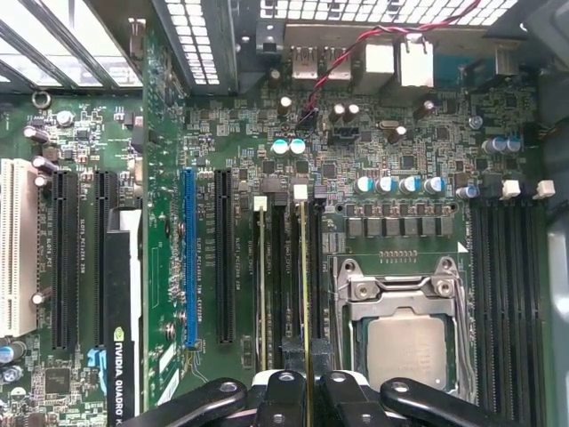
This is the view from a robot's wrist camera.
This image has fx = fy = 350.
<question>camera to the CPU socket seen at (404,334) distance pls
No need to be exact.</question>
<answer>It's about 19 centimetres away.</answer>
<question>Pick the farther one: the spot at (50,153) or the spot at (272,412).</question>
<answer>The spot at (50,153) is deeper.</answer>
<question>Is the spot at (135,242) in front of the spot at (200,379), as seen from the camera?</question>
<answer>Yes</answer>
<question>What is the depth value of the spot at (545,64)? No need to be exact.</question>
<answer>The depth is 20 centimetres.</answer>
<question>Find the depth of the spot at (102,298). No need to be exact.</question>
<answer>Looks like 18 centimetres.</answer>
<question>Depth to the spot at (95,117), please. No need to be exact.</question>
<answer>19 centimetres or so.</answer>
<question>Roughly how far is the CPU socket seen at (404,334) from the spot at (545,64) in the actual scene? No need to be exact.</question>
<answer>It's about 17 centimetres.</answer>
